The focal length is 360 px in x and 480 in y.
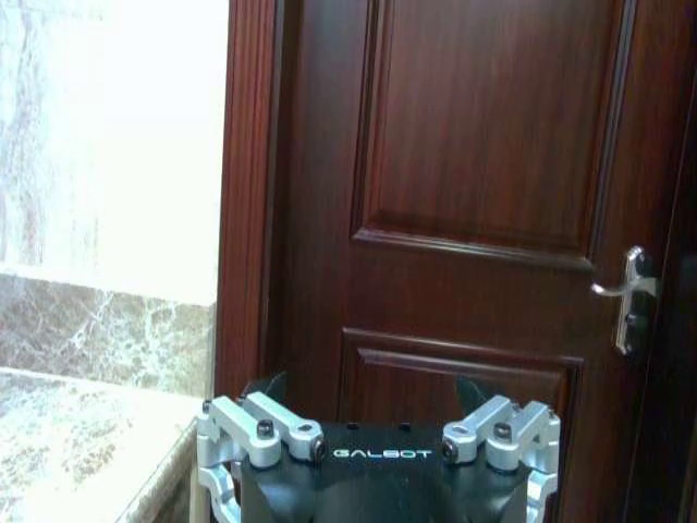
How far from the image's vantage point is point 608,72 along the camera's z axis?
58.0 centimetres

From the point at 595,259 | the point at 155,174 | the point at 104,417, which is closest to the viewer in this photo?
the point at 104,417

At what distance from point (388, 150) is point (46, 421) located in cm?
55.4

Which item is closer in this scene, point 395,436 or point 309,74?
point 395,436

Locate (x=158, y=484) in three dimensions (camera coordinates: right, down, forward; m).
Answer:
(-0.215, 0.183, 0.398)

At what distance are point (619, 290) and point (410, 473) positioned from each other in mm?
610

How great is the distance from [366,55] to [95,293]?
499mm

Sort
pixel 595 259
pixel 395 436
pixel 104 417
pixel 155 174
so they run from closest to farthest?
pixel 395 436, pixel 104 417, pixel 155 174, pixel 595 259

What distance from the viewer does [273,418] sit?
13.9 cm

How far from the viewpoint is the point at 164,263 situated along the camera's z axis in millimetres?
534

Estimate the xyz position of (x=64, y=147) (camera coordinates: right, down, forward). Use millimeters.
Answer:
(-423, -132, 527)

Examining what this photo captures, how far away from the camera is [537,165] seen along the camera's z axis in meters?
0.596

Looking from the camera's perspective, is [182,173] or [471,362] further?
[471,362]

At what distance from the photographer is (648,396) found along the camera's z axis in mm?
608

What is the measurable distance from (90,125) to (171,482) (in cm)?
40.0

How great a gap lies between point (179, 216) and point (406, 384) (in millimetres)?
426

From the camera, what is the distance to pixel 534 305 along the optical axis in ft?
2.022

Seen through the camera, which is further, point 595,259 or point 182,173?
point 595,259

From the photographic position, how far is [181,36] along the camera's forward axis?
512 mm

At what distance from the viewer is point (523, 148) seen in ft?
1.948

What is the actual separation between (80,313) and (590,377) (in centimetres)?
83.7

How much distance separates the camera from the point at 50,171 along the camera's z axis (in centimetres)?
53.0

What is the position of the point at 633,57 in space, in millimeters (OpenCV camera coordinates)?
(462, -256, 578)
